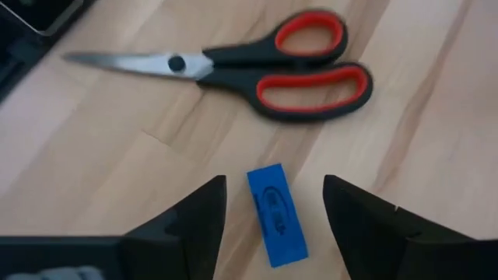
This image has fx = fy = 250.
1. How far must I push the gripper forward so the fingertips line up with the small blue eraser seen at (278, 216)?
0.4 in
